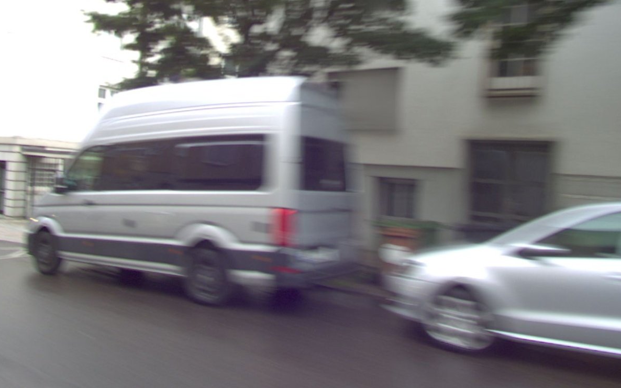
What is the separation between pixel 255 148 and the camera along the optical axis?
6.15m

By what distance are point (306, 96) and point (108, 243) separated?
3.57 m

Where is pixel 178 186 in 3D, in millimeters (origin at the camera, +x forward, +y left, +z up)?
(6717, 1734, 97)

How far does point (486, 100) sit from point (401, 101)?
2035 millimetres

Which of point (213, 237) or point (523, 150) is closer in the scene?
point (213, 237)

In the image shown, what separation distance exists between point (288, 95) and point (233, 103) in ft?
2.59

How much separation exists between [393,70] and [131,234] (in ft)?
24.9

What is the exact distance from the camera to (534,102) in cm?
1080

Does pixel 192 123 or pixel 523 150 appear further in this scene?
pixel 523 150

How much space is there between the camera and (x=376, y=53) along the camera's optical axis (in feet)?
27.4

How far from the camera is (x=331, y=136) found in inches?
258

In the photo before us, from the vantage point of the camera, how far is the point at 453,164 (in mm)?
11589

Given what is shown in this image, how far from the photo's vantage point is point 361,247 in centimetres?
732

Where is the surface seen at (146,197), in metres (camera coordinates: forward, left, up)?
(7.03, 2.26, -0.05)

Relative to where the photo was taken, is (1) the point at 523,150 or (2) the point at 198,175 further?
(1) the point at 523,150

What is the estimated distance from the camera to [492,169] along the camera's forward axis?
37.6ft

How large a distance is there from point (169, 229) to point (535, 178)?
7.76m

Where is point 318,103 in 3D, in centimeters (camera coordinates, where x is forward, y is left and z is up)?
(637, -9, 107)

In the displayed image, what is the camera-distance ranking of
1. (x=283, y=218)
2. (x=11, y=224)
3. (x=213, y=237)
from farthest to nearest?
(x=11, y=224) → (x=213, y=237) → (x=283, y=218)

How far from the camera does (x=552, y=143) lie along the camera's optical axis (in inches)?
429

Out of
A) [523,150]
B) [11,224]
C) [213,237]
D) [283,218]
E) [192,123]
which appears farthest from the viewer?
[11,224]

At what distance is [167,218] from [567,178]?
7.80 metres

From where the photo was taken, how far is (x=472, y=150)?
11.5 metres
